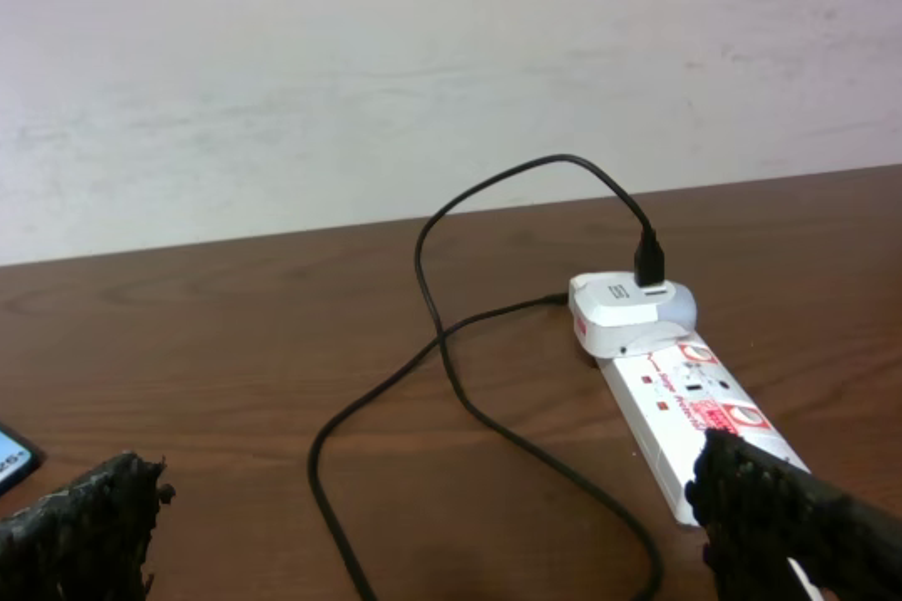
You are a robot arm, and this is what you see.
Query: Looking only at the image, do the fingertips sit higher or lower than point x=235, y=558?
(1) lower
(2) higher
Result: (2) higher
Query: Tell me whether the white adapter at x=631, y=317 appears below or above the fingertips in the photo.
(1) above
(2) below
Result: (1) above
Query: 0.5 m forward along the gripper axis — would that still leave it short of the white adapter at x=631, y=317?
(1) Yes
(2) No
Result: (2) No
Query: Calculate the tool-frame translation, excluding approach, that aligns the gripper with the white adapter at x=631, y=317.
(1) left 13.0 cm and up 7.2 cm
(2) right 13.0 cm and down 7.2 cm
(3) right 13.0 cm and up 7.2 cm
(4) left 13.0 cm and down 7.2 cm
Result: (2) right 13.0 cm and down 7.2 cm
